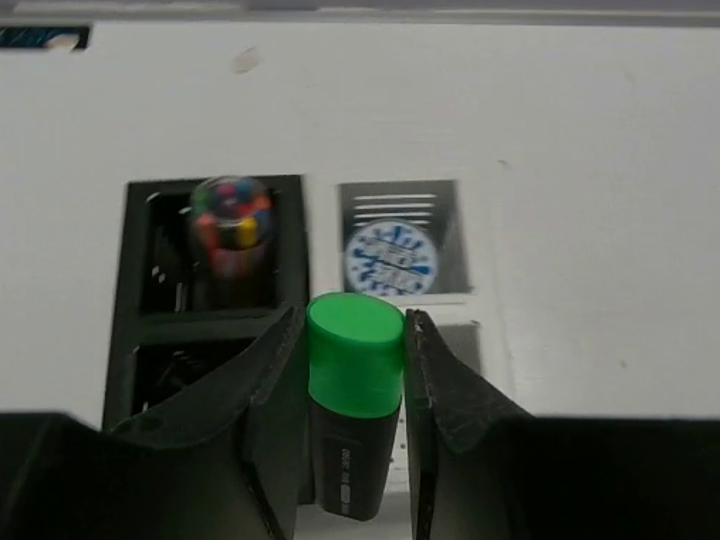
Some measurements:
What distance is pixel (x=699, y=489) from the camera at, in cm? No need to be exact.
Looking through the camera, pixel (x=699, y=489) is about 3 cm away.

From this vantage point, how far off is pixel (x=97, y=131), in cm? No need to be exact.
The camera is separated from pixel (x=97, y=131) by 51 cm.

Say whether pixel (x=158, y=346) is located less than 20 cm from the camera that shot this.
no

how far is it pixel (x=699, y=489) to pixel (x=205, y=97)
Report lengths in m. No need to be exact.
Pixel (x=205, y=97) lies at a distance from pixel (x=699, y=489) of about 0.55 m.

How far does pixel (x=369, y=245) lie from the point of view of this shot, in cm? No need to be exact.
Pixel (x=369, y=245) is at a depth of 36 cm.

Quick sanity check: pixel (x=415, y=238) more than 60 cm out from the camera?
no

